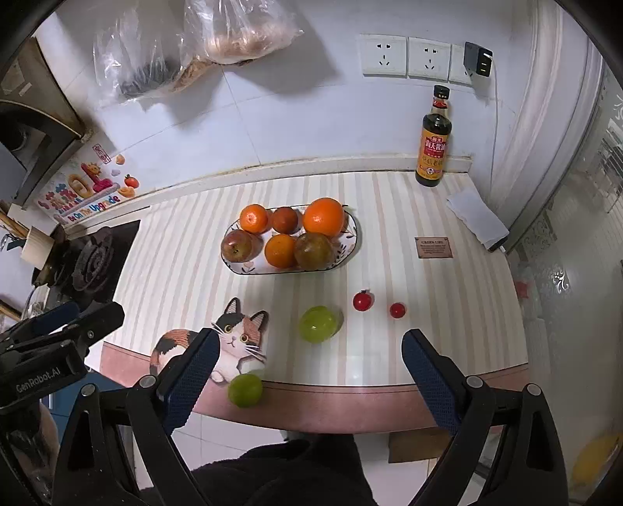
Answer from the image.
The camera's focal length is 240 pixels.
pixel (289, 419) vs pixel (409, 173) nearer: Pixel (289, 419).
pixel (495, 173) distance from viewpoint: 41.5 centimetres.
viewer distance to pixel (208, 124): 44.8 centimetres.
viewer distance to pixel (306, 304): 42.0 centimetres.
